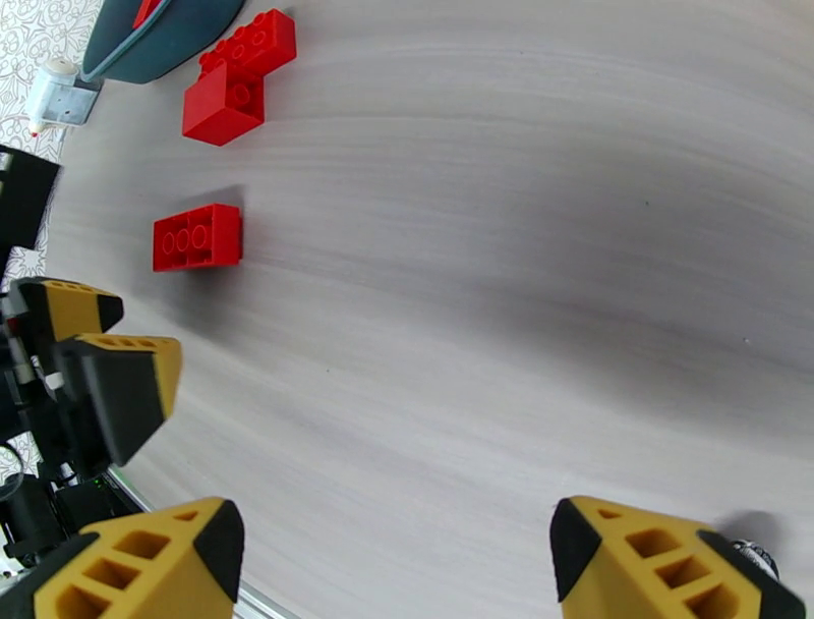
need to line the fingers up with the teal bin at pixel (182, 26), which way, left or right?
Left.

Is the red lego at pixel (198, 237) inside 50 centimeters of the manipulator's finger tips?
Yes.

How far forward is the teal bin, measured from the fingertips along where the gripper points?
20.1 centimeters.

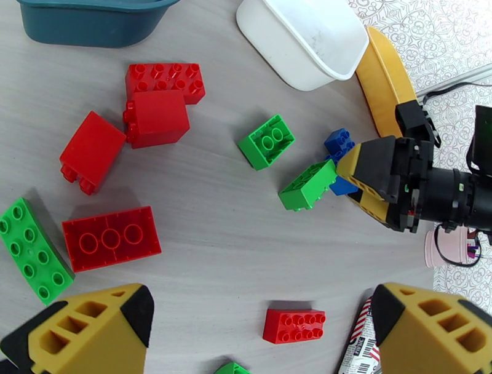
need to line the fingers up with the yellow bin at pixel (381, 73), which way, left or right?
Right.

Is the green brick at pixel (264, 146) inside 10 centimeters of the manipulator's finger tips?
No.

How far forward is the yellow bin, measured from the fingertips along where the gripper points?
35.3 centimeters.

